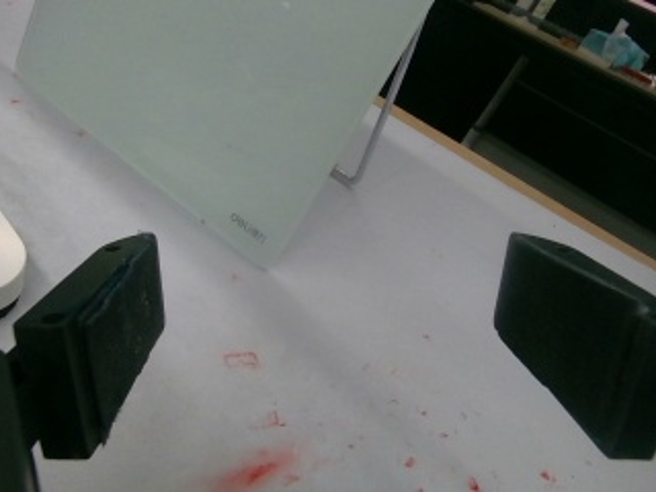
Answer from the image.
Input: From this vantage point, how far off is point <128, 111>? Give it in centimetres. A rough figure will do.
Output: Around 24cm.
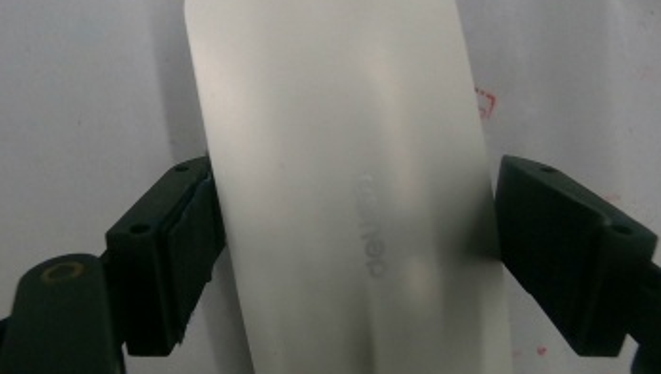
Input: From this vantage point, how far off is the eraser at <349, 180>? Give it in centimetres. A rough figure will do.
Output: Around 10cm.
